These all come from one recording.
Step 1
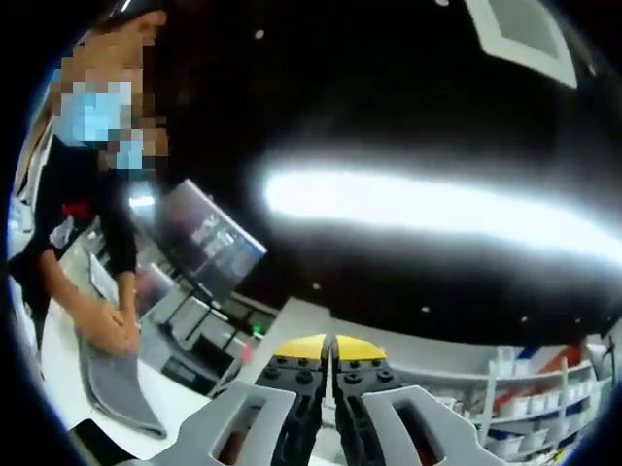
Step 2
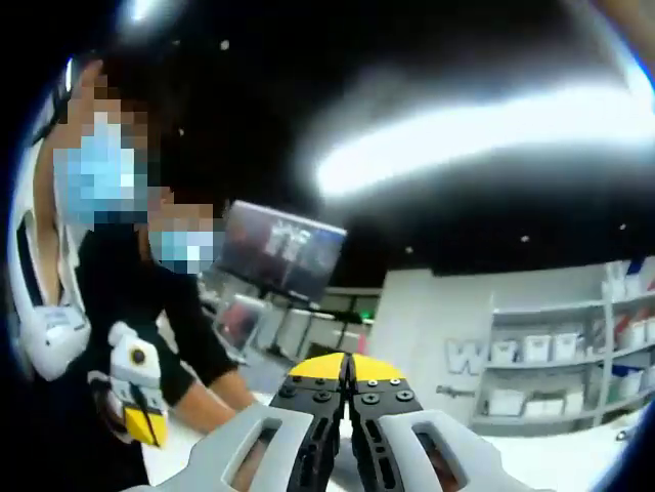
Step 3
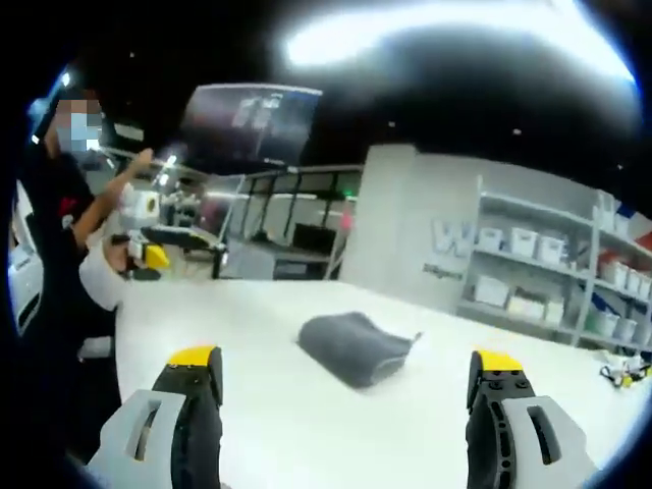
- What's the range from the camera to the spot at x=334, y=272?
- 3.06 m from the camera.
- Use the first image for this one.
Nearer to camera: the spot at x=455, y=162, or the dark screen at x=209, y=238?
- The dark screen at x=209, y=238, I think.
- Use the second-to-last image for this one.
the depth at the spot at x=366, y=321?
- 3.89 m or so.
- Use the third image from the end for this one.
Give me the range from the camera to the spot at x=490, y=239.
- I'd estimate 1.64 m.
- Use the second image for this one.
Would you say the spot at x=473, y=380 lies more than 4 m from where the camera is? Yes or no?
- No
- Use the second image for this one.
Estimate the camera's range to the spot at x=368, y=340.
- Roughly 2.91 m.
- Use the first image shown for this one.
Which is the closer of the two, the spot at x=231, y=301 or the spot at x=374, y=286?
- Closer: the spot at x=374, y=286
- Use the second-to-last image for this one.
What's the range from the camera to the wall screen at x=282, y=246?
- Its depth is about 0.90 m.
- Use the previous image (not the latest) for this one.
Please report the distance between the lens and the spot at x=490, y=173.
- Roughly 1.65 m.
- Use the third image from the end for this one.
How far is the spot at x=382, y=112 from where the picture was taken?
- About 1.38 m from the camera.
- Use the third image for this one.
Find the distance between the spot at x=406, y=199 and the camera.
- Somewhere near 2.80 m.
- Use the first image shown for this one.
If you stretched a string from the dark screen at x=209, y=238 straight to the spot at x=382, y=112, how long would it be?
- Best guess: 1.53 m.
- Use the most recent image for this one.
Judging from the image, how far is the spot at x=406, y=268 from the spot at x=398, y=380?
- Around 2.56 m, point to point.
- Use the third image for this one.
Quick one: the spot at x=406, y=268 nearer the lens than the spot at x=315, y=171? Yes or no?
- Yes
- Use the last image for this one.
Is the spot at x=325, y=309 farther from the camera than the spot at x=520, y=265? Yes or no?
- No
